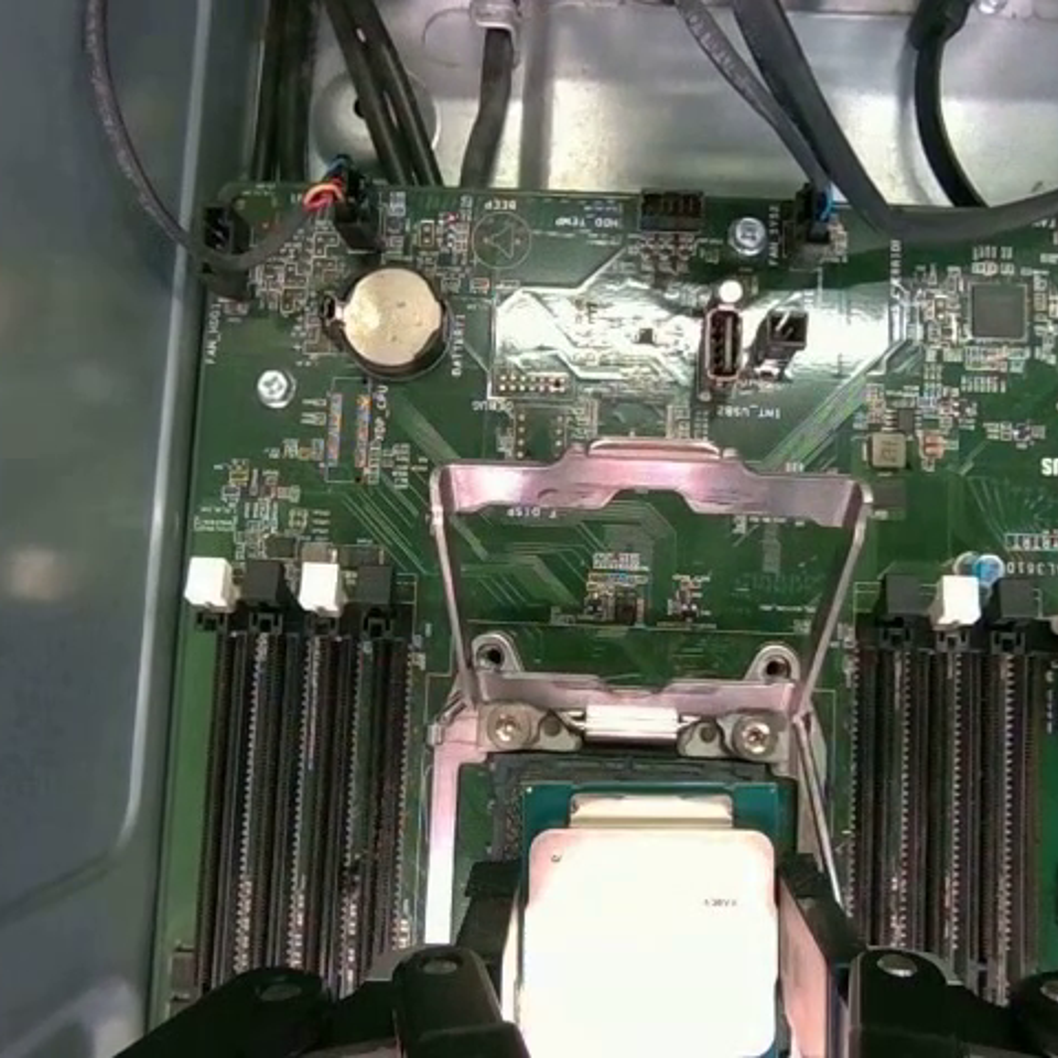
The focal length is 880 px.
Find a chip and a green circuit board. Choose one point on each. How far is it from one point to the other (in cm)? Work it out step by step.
Chip: pixel (995, 303), depth ≈ 17.8 cm
Green circuit board: pixel (946, 380), depth ≈ 17.7 cm
Offset across the image ≈ 1.9 cm
Depth offset = 17.8 - 17.7 = 0.1 cm
Total distance = sqrt(offset across the image^2 + depth offset^2) = sqrt(1.9^2 + 0.1^2) = 1.9 cm
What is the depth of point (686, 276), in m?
0.18
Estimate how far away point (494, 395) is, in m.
0.18
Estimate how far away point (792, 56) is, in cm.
13.1
